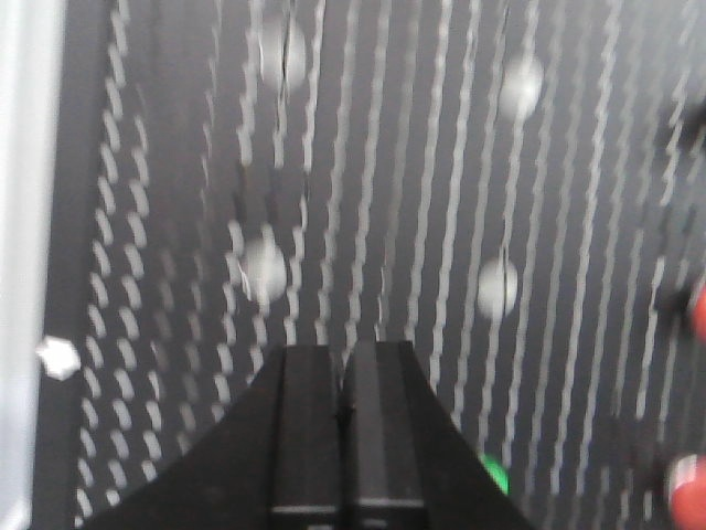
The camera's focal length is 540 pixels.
Which is the more faraway one, the spot at pixel (555, 45) or the spot at pixel (167, 480)?
Answer:
the spot at pixel (555, 45)
Which is the more faraway one, the spot at pixel (270, 488) or the spot at pixel (598, 160)?
Answer:
the spot at pixel (598, 160)
Estimate the true distance between the spot at pixel (167, 480) and the spot at pixel (270, 488). Measure in mm. A rough figure will do.
Answer:
13 millimetres
If I'm looking through this camera, how far away is the spot at pixel (257, 115), in mm? A rough figure will do.
Answer:
281 millimetres
What depth does the camera see the spot at pixel (520, 458) at, in mm? A rough figure will do.
Answer:
315 millimetres
Estimate how far from the lens the spot at pixel (42, 310) is. Measure in mm. A rough figure will do.
Answer:
278 millimetres
